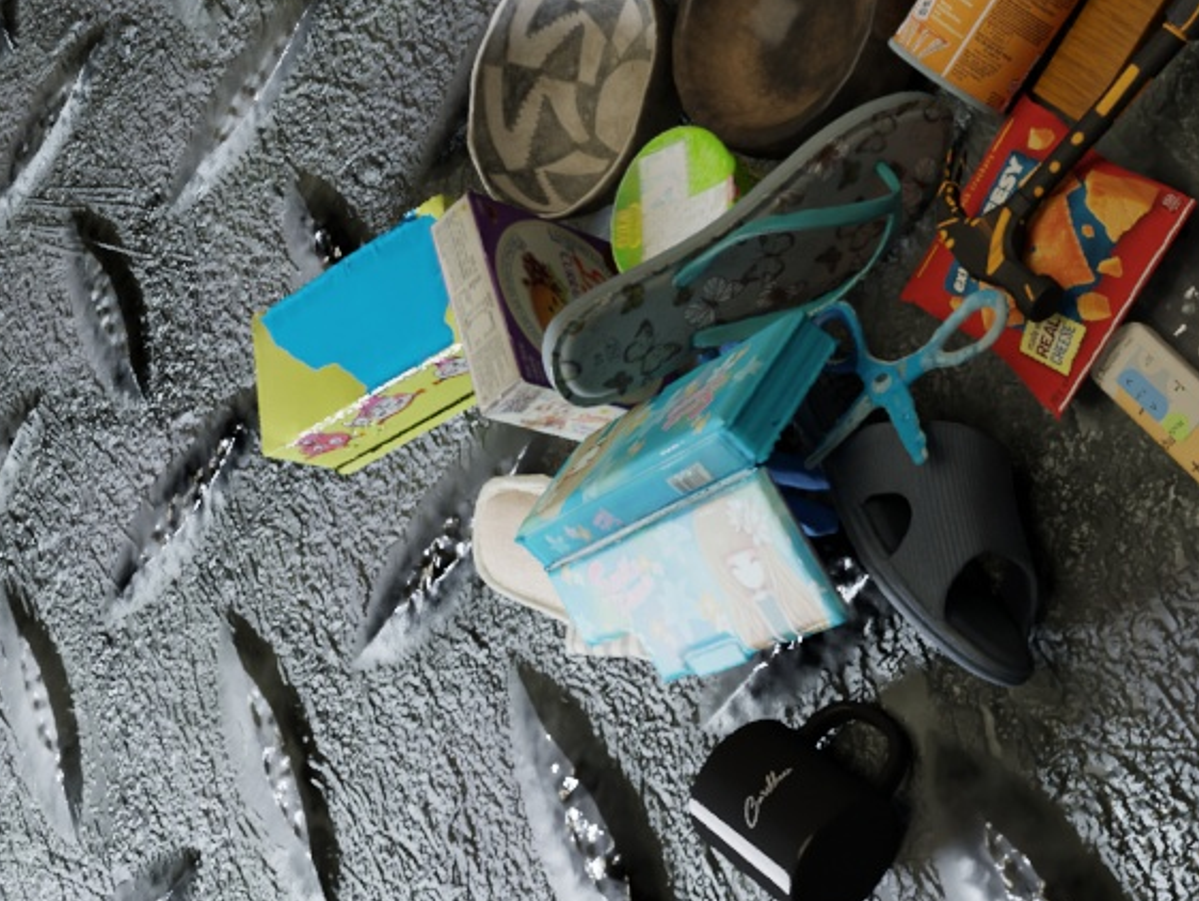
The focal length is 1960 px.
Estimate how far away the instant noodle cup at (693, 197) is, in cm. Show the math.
Edge pixels: (617, 270), (763, 167)
Physical size ≈ 10.5 cm
Size in pixels = √((763 - 617)² + (270 - 167)²) = 179 px
Distance from the camera = focal length × physical size / size in pixels = 1960 × 10.5 / 179 = 115.0 cm
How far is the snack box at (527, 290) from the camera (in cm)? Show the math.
Edge pixels: (511, 205), (568, 439)
Physical size ≈ 14.8 cm
Size in pixels = √((568 - 511)² + (439 - 205)²) = 241 px
Distance from the camera = focal length × physical size / size in pixels = 1960 × 14.8 / 241 = 120.4 cm
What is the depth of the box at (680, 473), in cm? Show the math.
Edge pixels: (739, 339), (736, 666)
Physical size ≈ 17.4 cm
Size in pixels = √((739 - 736)² + (666 - 339)²) = 327 px
Distance from the camera = focal length × physical size / size in pixels = 1960 × 17.4 / 327 = 104.3 cm
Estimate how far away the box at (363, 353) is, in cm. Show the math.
Edge pixels: (442, 199), (267, 456)
Physical size ≈ 21.9 cm
Size in pixels = √((442 - 267)² + (456 - 199)²) = 311 px
Distance from the camera = focal length × physical size / size in pixels = 1960 × 21.9 / 311 = 138.0 cm
